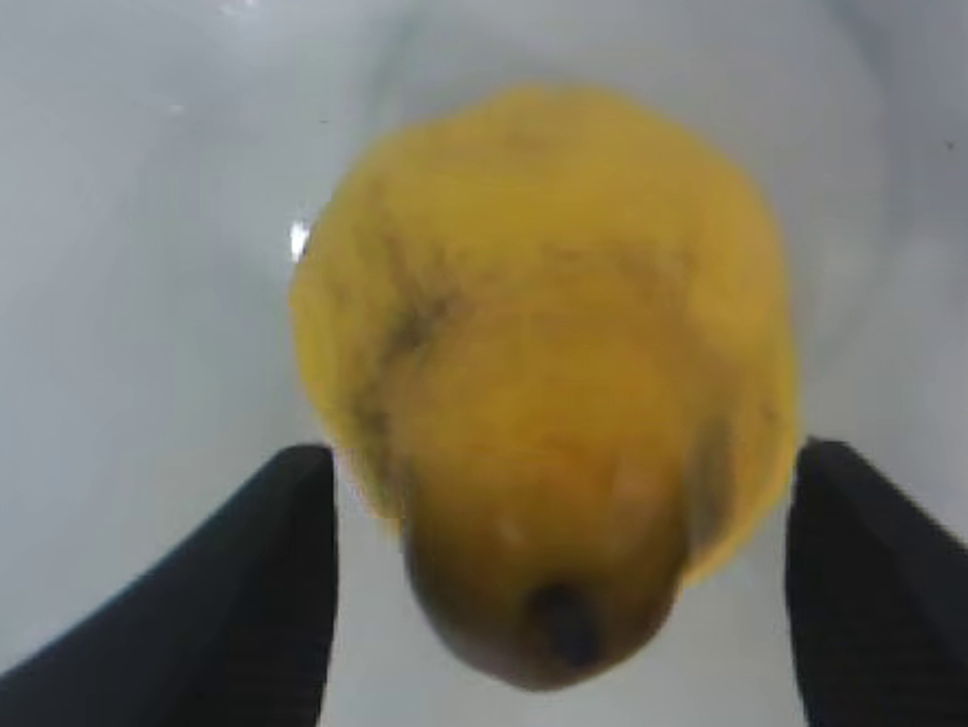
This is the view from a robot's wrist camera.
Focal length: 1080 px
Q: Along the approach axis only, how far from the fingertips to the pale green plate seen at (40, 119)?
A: Approximately 6.8 centimeters
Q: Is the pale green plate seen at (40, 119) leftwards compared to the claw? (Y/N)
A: Y
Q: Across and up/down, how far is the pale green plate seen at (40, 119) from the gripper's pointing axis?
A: Left 8.4 centimeters and up 2.7 centimeters
